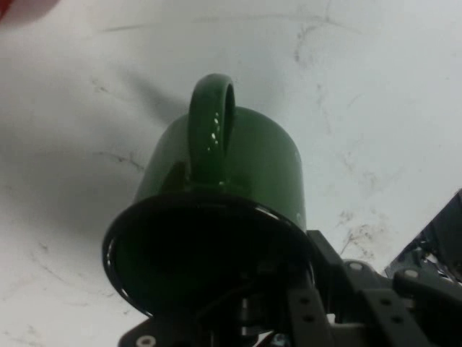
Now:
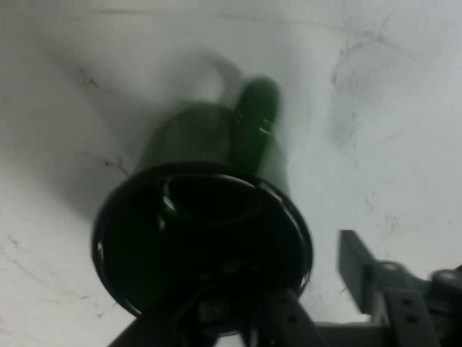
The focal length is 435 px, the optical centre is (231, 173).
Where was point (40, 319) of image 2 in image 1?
[71, 326]
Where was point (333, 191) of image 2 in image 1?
[314, 157]
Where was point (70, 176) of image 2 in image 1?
[90, 175]
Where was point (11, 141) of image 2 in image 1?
[38, 150]
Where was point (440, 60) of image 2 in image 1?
[378, 30]
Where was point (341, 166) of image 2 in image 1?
[317, 133]
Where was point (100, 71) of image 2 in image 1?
[108, 78]
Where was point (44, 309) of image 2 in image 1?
[74, 314]
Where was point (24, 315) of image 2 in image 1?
[56, 324]
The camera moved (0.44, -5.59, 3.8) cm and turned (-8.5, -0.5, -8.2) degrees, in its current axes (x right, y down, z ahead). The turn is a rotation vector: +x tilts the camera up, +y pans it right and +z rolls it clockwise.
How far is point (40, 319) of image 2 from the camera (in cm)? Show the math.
Same point in image 1: (71, 326)
Lens distortion: small
With the camera's turn undone = (71, 326) rotated by (8.5, 0.5, 8.2) degrees = (66, 234)
Shift in y = 234 - 319 = -85 px
Pixels from centre = 234 - 173 = 61 px
Depth = (focal length × move down - pixels from centre × move ahead) / shift = (435 × (-5.59) - 61 × 3.8) / (-85) = (-2431.65 - 231.8) / (-85) = -2663.45 / (-85) = 31.3 cm
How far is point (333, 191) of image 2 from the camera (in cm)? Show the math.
Same point in image 1: (314, 157)
Lens distortion: small
With the camera's turn undone = (314, 157) rotated by (8.5, 0.5, 8.2) degrees = (325, 104)
Shift in y = 104 - 191 = -87 px
Pixels from centre = 104 - 173 = -69 px
Depth = (focal length × move down - pixels from centre × move ahead) / shift = (435 × (-5.59) - (-69) × 3.8) / (-87) = (-2431.65 - (-262.2)) / (-87) = -2169.45 / (-87) = 24.9 cm
